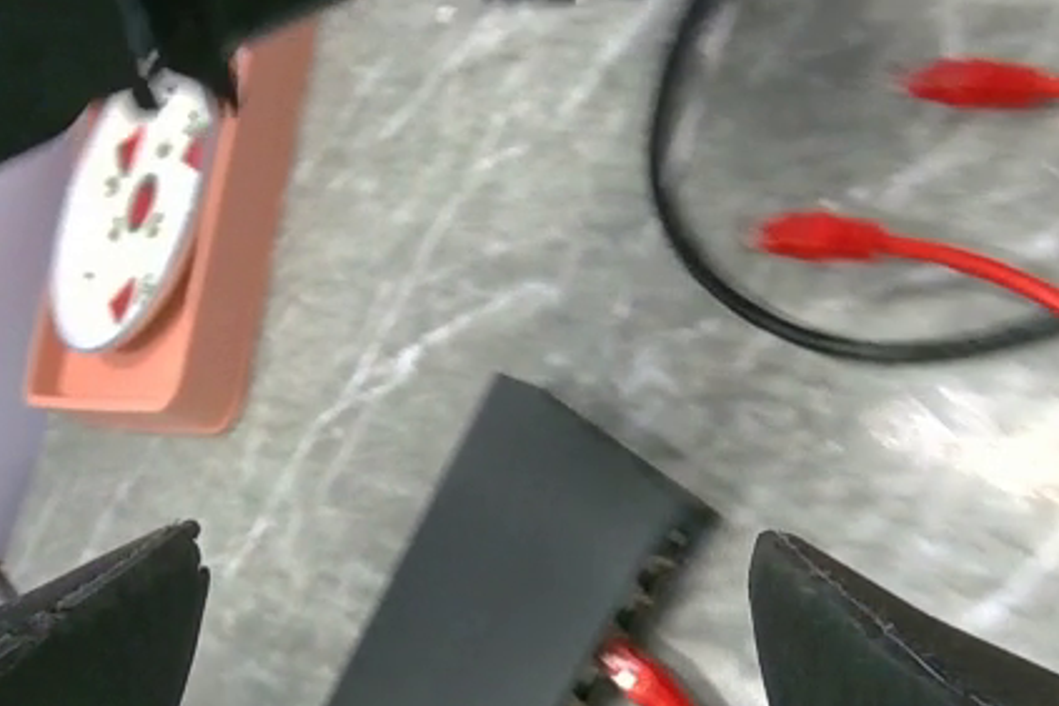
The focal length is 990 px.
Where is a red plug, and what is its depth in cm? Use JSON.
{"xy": [952, 81], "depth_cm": 29.1}
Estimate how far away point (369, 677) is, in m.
0.389
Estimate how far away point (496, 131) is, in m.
0.446
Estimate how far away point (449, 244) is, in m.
0.452
